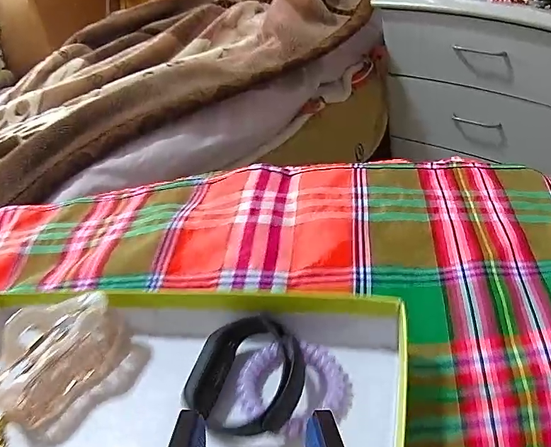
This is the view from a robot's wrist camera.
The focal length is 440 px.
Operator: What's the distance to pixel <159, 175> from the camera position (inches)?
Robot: 22.8 inches.
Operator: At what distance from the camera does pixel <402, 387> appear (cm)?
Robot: 16.2 centimeters.
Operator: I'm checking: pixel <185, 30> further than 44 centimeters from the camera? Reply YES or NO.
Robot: YES.
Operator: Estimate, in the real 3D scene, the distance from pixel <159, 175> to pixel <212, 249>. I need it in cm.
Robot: 31.6 centimeters.
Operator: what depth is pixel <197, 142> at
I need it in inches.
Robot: 23.8 inches.
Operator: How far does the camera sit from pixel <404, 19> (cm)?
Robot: 73.8 centimeters.
